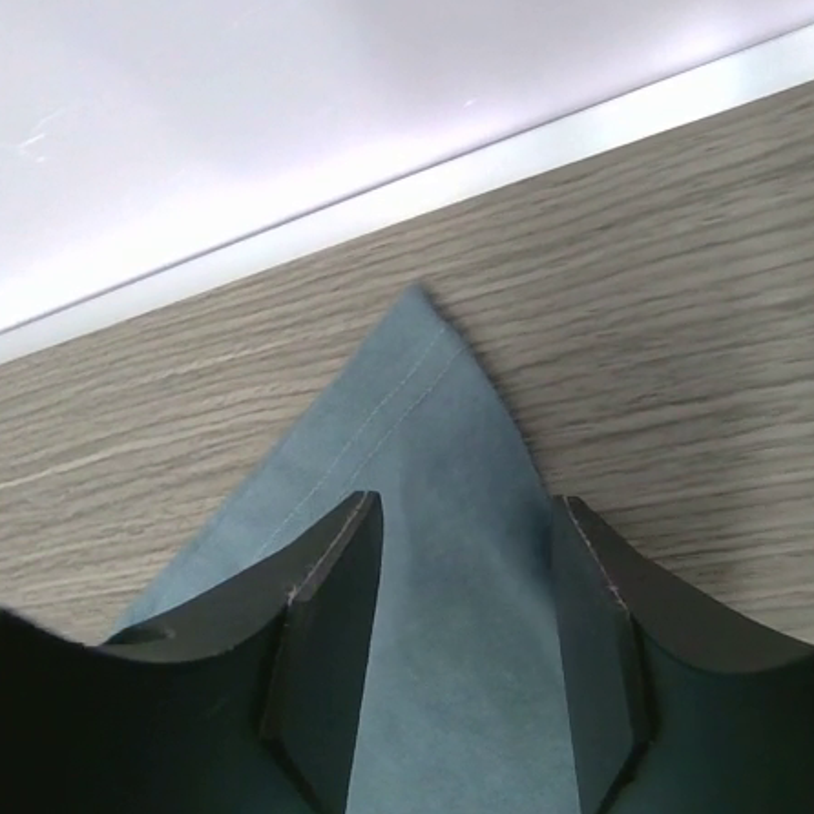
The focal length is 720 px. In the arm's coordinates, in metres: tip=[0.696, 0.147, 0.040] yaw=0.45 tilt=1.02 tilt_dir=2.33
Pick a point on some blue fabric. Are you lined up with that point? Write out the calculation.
Blue fabric: pixel (462, 774)
Spot straight below the gripper: (488, 506)
Offset right in the picture: about -0.008 m
Offset up in the picture: about -0.062 m
Picture right, in the arm's axes = (cos(yaw), sin(yaw)) = (cos(0.45), sin(0.45)) = (0.900, 0.435)
Picture up, in the arm's axes = (-sin(yaw), cos(yaw)) = (-0.435, 0.900)
Move = offset right * picture right + offset up * picture up = -0.008 * (0.900, 0.435) + (-0.062) * (-0.435, 0.900) = (0.020, -0.059) m
Goal = tip + move = (0.696, 0.147) + (0.020, -0.059) = (0.716, 0.088) m
Length of the move = sqrt(0.020^2 + (-0.059)^2) = 0.062 m
Lined up (within 0.02 m)? 0.062 >= 0.02, so no
